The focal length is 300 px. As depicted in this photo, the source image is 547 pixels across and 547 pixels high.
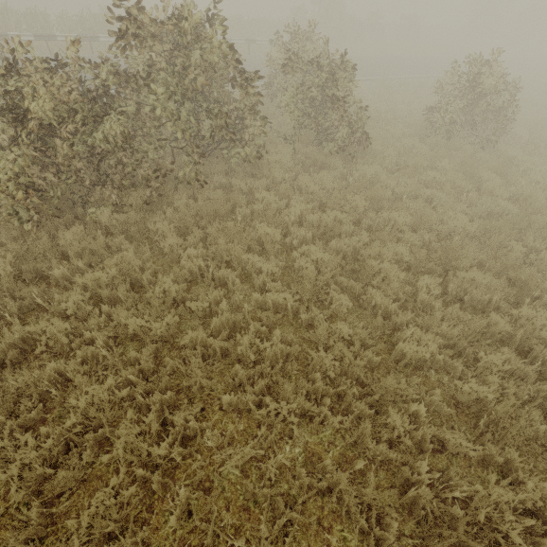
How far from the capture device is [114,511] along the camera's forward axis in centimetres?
289

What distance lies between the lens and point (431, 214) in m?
7.33

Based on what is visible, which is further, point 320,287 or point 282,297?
point 320,287

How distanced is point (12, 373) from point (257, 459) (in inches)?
123

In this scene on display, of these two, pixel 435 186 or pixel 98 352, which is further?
pixel 435 186

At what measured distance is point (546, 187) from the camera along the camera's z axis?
8.74 m

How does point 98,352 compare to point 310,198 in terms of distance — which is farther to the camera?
point 310,198

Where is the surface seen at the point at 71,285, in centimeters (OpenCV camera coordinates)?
(-347, 21, 531)

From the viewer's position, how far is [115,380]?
3.84m

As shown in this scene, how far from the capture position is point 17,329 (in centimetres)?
422

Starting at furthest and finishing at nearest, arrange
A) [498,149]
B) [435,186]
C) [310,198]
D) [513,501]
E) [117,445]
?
1. [498,149]
2. [435,186]
3. [310,198]
4. [513,501]
5. [117,445]

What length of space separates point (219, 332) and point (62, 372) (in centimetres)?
206

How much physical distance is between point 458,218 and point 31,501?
8.79 meters

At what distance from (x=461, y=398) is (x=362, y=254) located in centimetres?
296

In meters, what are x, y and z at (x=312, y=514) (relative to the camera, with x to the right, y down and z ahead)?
(0.42, 2.57, 3.18)

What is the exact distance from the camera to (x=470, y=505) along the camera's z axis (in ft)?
10.5

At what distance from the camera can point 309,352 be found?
4.20m

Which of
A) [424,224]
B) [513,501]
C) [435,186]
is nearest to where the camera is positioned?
[513,501]

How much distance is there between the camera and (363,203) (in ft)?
22.9

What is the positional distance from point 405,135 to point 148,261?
10.9 m

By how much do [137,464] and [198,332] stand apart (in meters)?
1.68

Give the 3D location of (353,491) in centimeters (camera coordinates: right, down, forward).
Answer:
(81, 220, 300)

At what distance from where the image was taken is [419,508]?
3.09 m
